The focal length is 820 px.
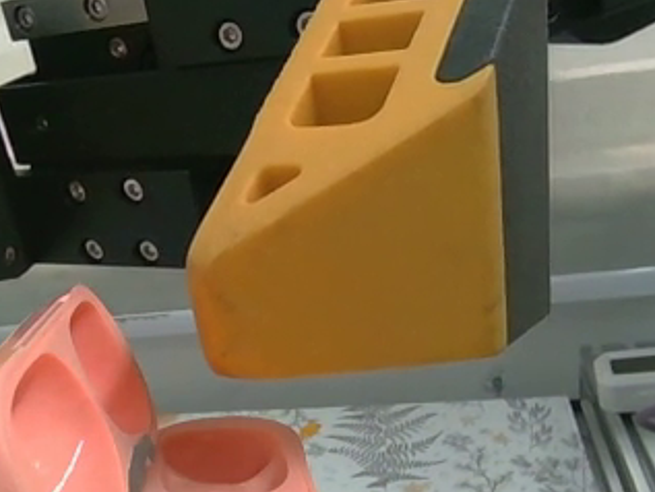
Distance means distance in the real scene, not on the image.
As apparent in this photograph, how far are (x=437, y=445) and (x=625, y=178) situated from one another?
31.0 centimetres

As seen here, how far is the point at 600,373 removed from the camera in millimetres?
706

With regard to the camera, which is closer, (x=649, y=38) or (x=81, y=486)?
(x=81, y=486)

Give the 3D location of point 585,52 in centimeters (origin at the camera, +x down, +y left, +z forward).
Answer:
(-16.6, -22.1, 76.1)

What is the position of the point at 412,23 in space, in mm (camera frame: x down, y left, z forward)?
(-26, -10, 103)

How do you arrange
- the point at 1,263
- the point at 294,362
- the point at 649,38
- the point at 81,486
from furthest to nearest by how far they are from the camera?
1. the point at 649,38
2. the point at 1,263
3. the point at 294,362
4. the point at 81,486

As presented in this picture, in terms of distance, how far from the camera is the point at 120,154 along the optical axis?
0.176 metres

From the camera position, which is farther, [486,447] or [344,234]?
[486,447]

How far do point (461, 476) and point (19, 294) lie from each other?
0.527 metres

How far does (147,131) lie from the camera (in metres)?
0.171

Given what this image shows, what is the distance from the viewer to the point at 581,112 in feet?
2.550

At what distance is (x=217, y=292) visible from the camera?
0.082 meters

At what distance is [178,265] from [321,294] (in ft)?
0.321

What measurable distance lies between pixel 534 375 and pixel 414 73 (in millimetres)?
792

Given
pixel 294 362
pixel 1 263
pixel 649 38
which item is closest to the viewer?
pixel 294 362

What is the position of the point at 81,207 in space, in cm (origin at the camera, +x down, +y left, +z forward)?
(-0.9, 5.6, 18.2)

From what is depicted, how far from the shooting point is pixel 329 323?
8.8 centimetres

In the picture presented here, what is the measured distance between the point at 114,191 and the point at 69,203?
1.4cm

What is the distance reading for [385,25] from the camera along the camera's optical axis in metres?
0.104

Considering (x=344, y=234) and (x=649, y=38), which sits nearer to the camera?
(x=344, y=234)

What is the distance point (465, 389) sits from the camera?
0.837 metres

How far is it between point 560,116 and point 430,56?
2.356 ft

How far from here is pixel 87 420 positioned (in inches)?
2.98
